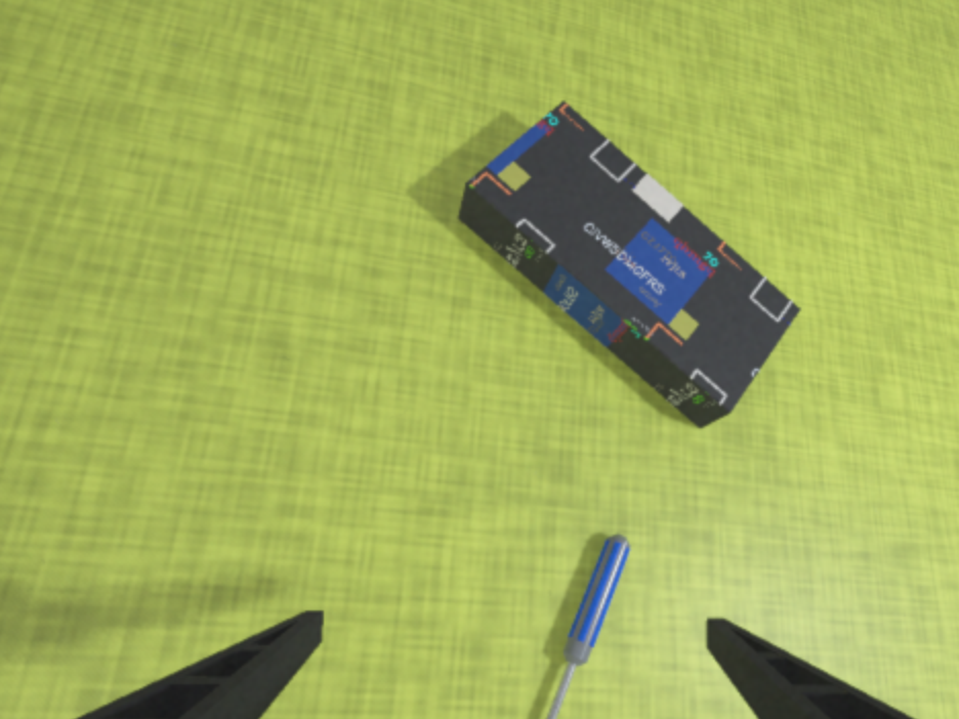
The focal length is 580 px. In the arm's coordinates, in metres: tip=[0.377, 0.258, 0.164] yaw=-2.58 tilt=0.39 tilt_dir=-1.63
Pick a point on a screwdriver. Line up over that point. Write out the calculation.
Screwdriver: pixel (576, 650)
Where the gripper would land: (458, 617)
Error right in the picture ≈ 0.052 m
Error up in the picture ≈ -0.013 m
Picture right, in the arm's axes = (cos(yaw), sin(yaw)) = (cos(-2.58), sin(-2.58)) = (-0.846, -0.533)
Picture up, in the arm's axes = (-sin(yaw), cos(yaw)) = (0.533, -0.846)
Move = error right × picture right + error up × picture up = 0.052 × (-0.846, -0.533) + (-0.013) × (0.533, -0.846) = (-0.051, -0.017) m
New position = tip + move = (0.377, 0.258) + (-0.051, -0.017) = (0.326, 0.241) m
Length of the move = √((-0.051)² + (-0.017)²) = 0.054 m
Lined up to begin with (within 0.02 m)? 0.054 ≥ 0.02, so no
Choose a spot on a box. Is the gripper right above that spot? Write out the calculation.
Box: pixel (628, 263)
Where the gripper would land: (458, 617)
Error right in the picture ≈ 0.074 m
Error up in the picture ≈ 0.178 m
Picture right, in the arm's axes = (cos(yaw), sin(yaw)) = (cos(-2.58), sin(-2.58)) = (-0.846, -0.533)
Picture up, in the arm's axes = (-sin(yaw), cos(yaw)) = (0.533, -0.846)
Move = error right × picture right + error up × picture up = 0.074 × (-0.846, -0.533) + 0.178 × (0.533, -0.846) = (0.032, -0.190) m
New position = tip + move = (0.377, 0.258) + (0.032, -0.190) = (0.409, 0.068) m
Length of the move = √(0.032² + (-0.190)²) = 0.193 m
Lined up (within 0.02 m)? 0.193 ≥ 0.02, so no
